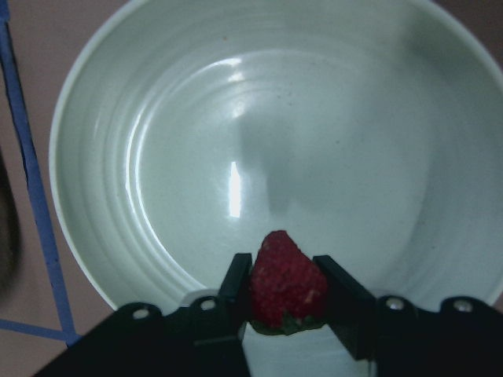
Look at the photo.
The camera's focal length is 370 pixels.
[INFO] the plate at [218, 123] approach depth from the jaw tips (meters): 0.02
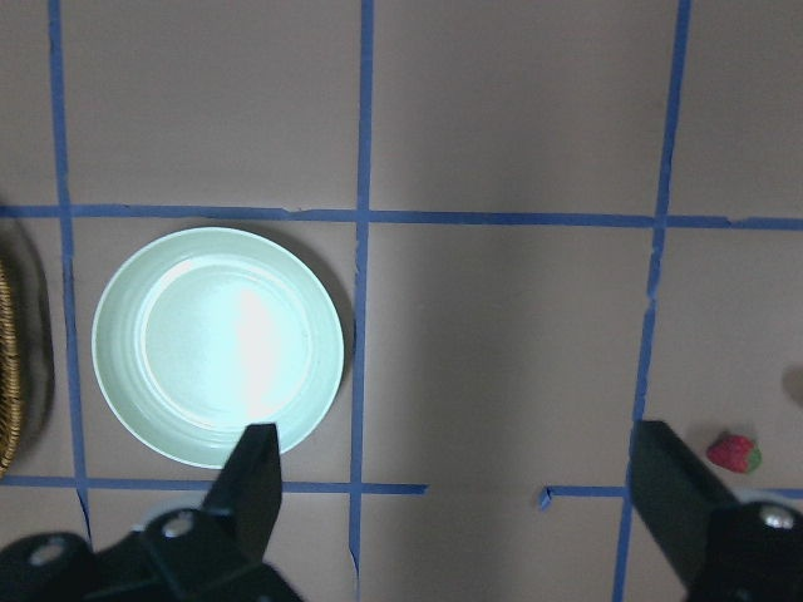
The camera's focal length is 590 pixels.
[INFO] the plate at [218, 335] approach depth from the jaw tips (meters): 0.31
